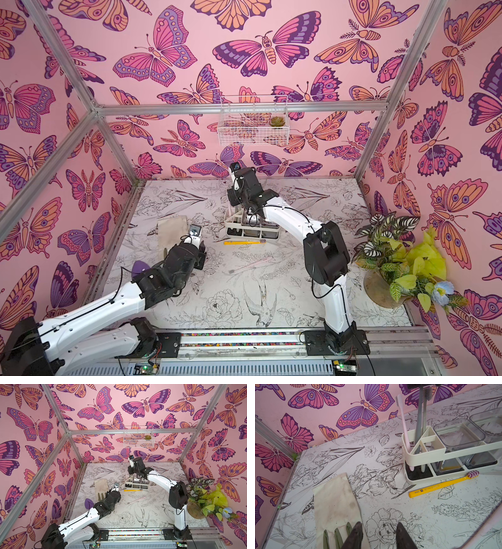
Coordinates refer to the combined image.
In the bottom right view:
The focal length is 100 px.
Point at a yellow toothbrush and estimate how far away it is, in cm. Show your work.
Pixel: (442, 485)
Edges: (409, 496), (479, 472)
Span in the image = √((479 - 409)² + (496 - 472)²) = 74 px
Real span ≈ 18.0 cm
Distance = focal length · real span / span in the image = 100 · 18.0 / 74 = 24.3 cm
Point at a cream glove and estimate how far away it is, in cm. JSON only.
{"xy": [334, 504], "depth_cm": 29.5}
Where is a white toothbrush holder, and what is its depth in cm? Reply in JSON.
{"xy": [457, 449], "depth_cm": 20.2}
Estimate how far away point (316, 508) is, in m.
0.307
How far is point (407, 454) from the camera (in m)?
0.207
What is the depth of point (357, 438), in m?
0.476
